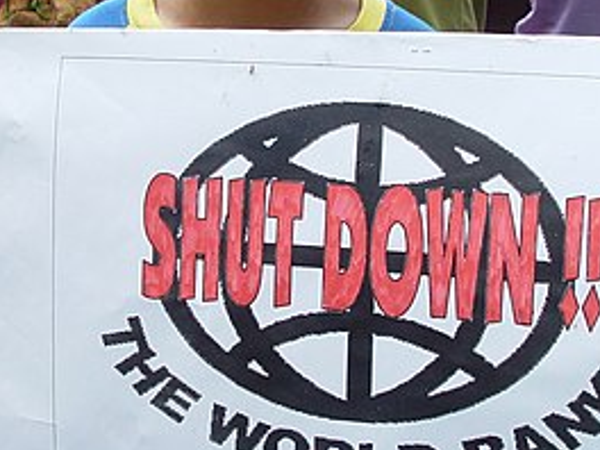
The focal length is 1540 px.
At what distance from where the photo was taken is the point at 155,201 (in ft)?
5.25

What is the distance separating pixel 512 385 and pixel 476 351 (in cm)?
5

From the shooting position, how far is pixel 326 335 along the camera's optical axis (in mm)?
1561

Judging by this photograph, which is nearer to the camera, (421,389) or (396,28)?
(421,389)

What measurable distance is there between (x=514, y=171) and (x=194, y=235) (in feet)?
1.09

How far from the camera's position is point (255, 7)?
1904 mm

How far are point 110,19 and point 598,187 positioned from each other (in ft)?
2.26

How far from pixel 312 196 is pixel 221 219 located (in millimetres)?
97

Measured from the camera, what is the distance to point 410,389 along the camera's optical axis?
1550mm

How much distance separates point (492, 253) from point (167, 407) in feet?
1.20

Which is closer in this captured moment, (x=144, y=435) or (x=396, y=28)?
(x=144, y=435)

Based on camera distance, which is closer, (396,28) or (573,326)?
(573,326)

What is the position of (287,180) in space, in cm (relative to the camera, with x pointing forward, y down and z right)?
(158, -5, -1)

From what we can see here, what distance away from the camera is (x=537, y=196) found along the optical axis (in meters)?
1.55

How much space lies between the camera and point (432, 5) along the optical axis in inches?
127

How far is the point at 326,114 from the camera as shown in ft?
5.21

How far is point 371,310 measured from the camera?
5.11 feet

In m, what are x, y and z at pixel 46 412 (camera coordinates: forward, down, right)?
(1.61, 0.20, -0.26)

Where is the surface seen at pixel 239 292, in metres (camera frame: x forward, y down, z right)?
(1.58, 0.07, -0.06)

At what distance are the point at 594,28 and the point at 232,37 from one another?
1.79 m

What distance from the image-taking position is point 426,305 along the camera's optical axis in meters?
1.55
